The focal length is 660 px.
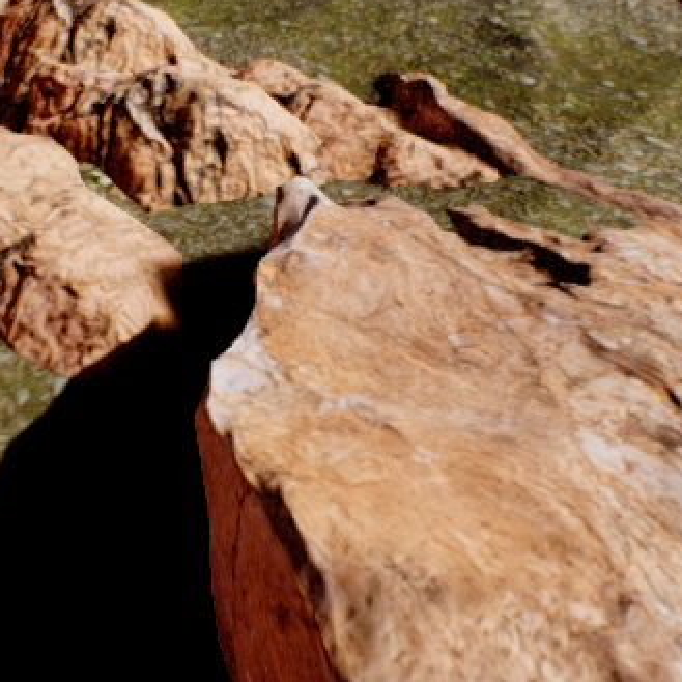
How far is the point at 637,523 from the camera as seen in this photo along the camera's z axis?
16925 millimetres

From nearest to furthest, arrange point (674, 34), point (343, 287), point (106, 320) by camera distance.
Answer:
point (343, 287)
point (106, 320)
point (674, 34)

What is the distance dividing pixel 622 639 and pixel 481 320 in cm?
1250

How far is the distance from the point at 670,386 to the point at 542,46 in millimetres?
45525

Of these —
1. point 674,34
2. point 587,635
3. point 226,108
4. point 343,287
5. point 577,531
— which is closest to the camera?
point 587,635

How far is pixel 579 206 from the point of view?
39240 mm

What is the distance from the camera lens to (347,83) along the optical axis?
172 feet

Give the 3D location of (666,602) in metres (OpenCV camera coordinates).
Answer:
(6.13, 4.79, 14.46)

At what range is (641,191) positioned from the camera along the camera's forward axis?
4116 cm

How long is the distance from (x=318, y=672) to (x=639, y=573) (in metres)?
7.01

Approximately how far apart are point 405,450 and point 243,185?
26.5 meters

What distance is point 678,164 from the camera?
4456 cm

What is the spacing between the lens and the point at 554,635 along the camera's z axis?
1307cm

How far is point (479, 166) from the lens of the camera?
42.2 meters

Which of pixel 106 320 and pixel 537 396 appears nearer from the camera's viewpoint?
pixel 537 396

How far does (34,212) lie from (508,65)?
137ft

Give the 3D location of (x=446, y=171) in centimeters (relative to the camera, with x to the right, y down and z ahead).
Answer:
(658, -1079, 4107)

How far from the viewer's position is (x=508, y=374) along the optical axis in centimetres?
2187

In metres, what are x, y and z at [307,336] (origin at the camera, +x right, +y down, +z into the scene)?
(-1.06, -0.24, 20.45)

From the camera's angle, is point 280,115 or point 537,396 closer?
point 537,396

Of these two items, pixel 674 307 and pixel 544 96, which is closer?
pixel 674 307

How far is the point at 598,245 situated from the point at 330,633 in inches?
1004

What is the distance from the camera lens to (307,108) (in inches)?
1745
